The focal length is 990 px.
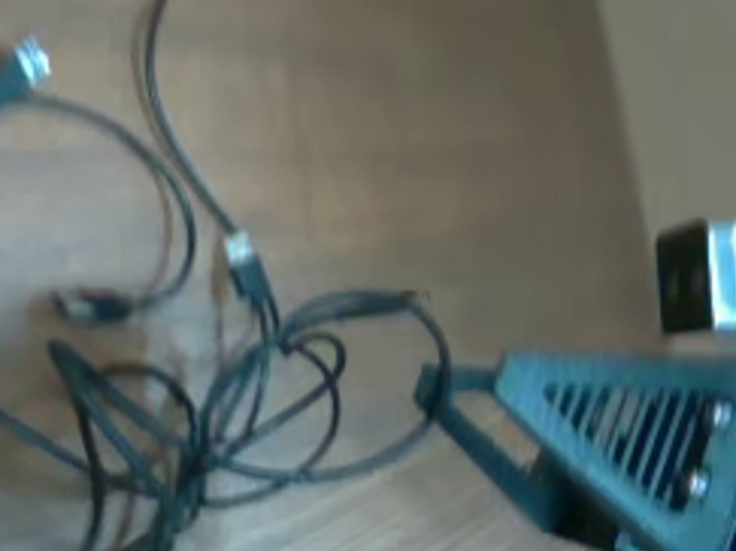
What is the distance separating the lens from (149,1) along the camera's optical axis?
42.2cm

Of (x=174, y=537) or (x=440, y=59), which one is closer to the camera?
(x=174, y=537)

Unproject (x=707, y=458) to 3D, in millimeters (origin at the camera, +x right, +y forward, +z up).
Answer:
(96, 286, -52)

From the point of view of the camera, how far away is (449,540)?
553 millimetres

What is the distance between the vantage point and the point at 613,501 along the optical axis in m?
0.28

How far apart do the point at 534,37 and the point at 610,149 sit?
5.35 inches

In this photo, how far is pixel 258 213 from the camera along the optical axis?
1.512 ft

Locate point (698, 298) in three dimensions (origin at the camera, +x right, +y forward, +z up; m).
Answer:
(0.114, 0.349, -0.008)

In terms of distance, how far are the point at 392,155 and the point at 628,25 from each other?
39.0 cm

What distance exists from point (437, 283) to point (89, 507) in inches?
10.83

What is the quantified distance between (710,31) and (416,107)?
0.36 m

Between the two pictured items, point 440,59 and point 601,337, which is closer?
point 440,59

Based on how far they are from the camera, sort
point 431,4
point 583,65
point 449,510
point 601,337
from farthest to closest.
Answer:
point 583,65 > point 601,337 > point 431,4 > point 449,510

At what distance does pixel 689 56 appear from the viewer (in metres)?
0.83

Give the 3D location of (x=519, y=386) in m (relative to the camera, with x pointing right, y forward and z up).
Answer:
(0.044, 0.290, -0.032)

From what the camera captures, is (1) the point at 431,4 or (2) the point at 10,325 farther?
(1) the point at 431,4

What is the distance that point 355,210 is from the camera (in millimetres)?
525

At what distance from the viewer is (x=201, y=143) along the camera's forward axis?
0.44 meters

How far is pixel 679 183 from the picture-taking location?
849 mm

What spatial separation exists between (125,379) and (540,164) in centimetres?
41.7

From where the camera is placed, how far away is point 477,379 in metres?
0.39

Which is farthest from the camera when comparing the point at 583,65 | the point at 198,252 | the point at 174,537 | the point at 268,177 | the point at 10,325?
the point at 583,65

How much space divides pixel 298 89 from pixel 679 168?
460mm
